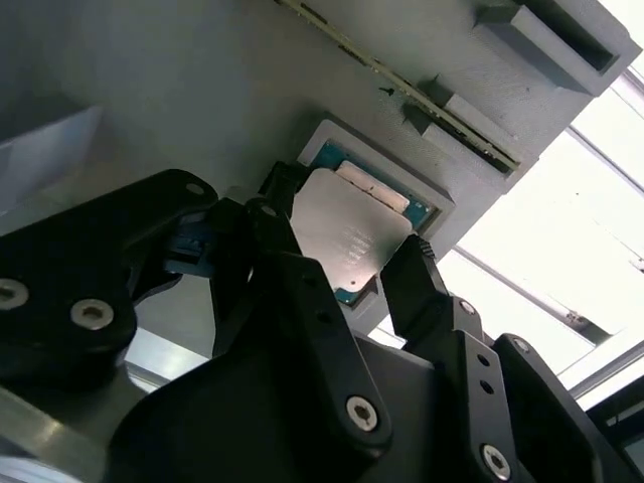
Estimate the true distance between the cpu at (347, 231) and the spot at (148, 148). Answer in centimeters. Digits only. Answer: 7.9
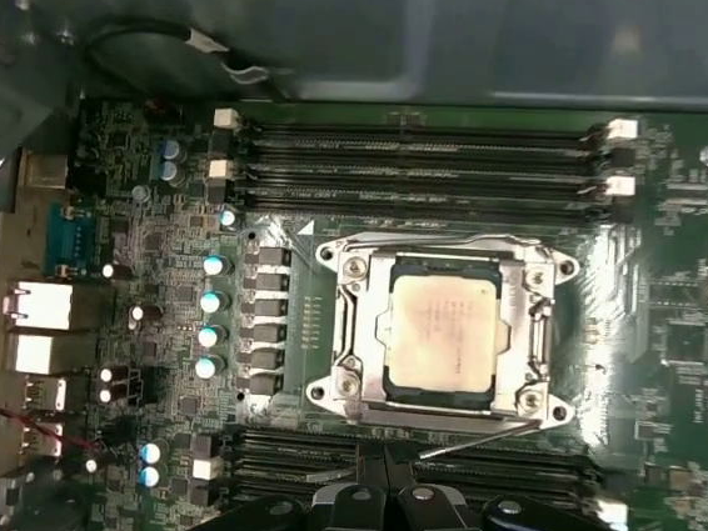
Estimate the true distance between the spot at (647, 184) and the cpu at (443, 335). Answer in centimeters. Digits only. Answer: 10.0
